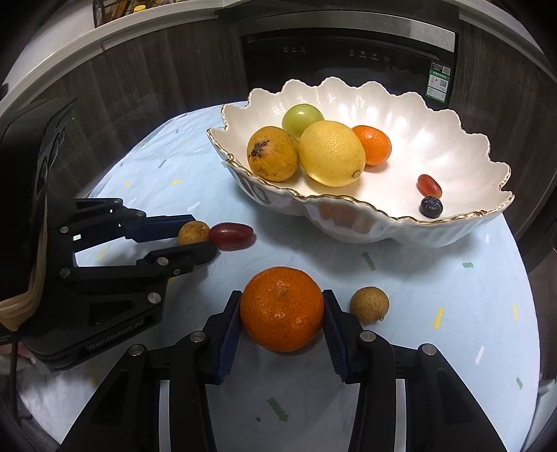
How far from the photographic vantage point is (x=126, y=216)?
124mm

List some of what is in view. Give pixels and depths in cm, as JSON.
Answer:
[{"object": "large orange mandarin", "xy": [281, 308], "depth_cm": 9.4}, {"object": "smaller mandarin", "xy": [372, 144], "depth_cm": 17.1}]

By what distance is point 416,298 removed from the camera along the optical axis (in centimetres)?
11.9

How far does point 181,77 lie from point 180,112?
0.114 metres

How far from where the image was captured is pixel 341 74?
38.8cm

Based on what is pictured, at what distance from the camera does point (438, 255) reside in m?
0.135

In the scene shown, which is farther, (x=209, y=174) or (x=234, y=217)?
(x=209, y=174)

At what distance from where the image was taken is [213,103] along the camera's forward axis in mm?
567

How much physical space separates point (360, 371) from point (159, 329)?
0.127 m

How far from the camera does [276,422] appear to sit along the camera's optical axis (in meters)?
0.085

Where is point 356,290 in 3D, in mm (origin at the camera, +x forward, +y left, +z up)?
(130, -48, -33)

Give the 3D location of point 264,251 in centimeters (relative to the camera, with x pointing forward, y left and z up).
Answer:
(15.6, 1.3, -0.9)

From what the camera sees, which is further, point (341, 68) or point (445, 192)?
point (341, 68)

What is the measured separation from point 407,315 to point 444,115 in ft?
0.822

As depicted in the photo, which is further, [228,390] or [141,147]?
[141,147]

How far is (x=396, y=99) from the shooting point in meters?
0.222

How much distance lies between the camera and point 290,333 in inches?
3.58

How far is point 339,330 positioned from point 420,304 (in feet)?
0.246
